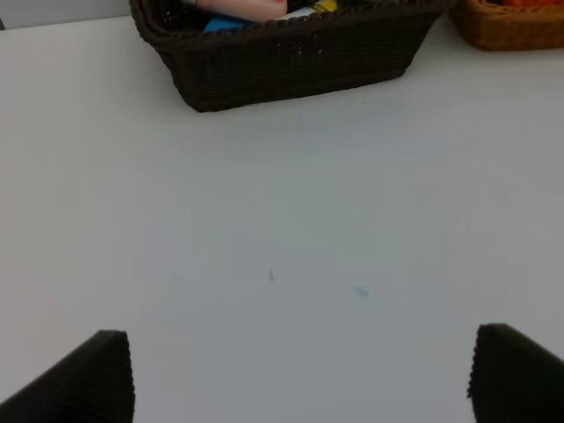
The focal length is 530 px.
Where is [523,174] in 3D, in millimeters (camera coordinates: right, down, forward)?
(217, -38, 496)

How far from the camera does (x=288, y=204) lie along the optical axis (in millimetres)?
465

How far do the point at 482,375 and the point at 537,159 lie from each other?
0.444 meters

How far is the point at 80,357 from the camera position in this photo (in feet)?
0.343

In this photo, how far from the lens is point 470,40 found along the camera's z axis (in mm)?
597

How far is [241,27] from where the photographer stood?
445mm

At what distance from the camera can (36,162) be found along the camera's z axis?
48.2cm

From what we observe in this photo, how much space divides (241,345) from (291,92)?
264 millimetres

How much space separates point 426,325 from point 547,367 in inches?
12.38

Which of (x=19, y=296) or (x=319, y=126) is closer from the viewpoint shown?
(x=19, y=296)

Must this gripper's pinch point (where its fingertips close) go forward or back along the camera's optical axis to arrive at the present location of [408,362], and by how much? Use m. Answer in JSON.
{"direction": "forward", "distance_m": 0.260}

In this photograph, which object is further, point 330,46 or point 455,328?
point 330,46

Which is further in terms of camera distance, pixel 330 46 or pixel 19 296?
pixel 330 46

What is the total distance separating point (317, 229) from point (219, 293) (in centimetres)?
9.9

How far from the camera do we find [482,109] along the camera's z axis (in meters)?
0.544

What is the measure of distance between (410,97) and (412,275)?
0.689 feet

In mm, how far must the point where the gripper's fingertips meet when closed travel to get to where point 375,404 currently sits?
267

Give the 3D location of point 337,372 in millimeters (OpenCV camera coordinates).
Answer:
(35, 111, 378)

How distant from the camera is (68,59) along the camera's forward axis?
56.2cm

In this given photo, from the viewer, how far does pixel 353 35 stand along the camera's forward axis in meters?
0.489

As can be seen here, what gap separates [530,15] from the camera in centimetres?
54.5

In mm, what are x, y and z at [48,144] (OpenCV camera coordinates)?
(-218, -65, 494)

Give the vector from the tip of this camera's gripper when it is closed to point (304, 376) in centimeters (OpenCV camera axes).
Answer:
(0.9, 8.3, 25.2)

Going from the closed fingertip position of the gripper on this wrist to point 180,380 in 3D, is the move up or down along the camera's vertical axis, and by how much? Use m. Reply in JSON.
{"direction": "down", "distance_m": 0.084}

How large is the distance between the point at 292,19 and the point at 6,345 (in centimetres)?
33.6
